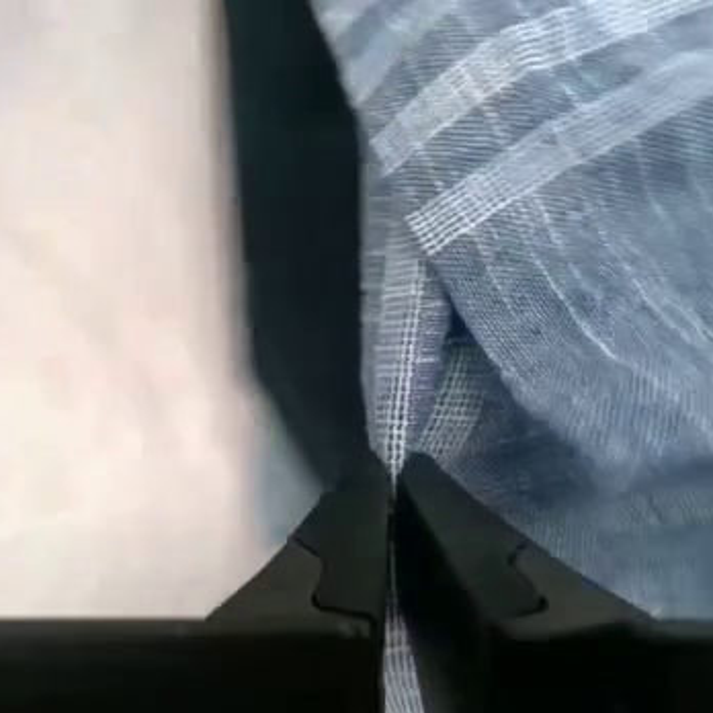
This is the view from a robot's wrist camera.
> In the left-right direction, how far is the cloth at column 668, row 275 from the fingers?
My estimate is 51 millimetres to the right.
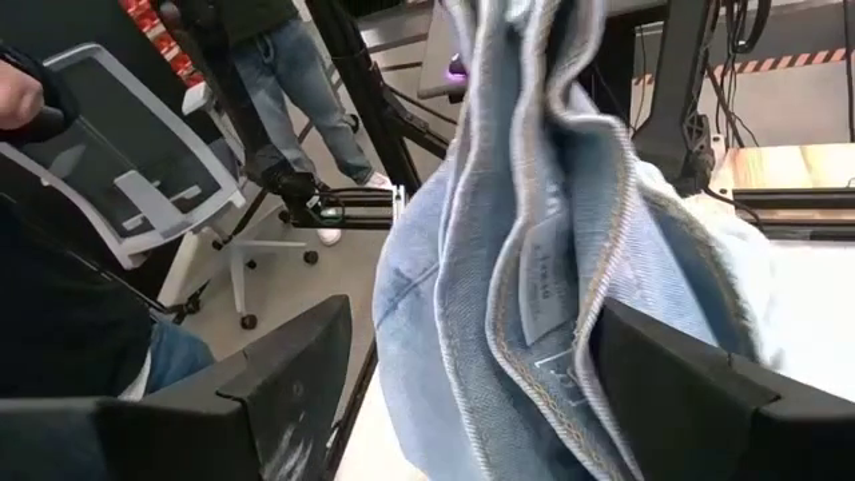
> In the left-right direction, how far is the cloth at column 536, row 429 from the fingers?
My estimate is 17 millimetres to the right.
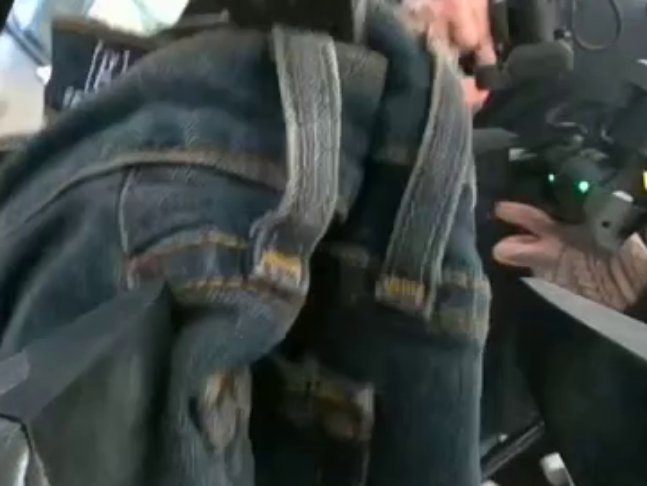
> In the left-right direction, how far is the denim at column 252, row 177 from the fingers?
My estimate is 18 millimetres to the left.
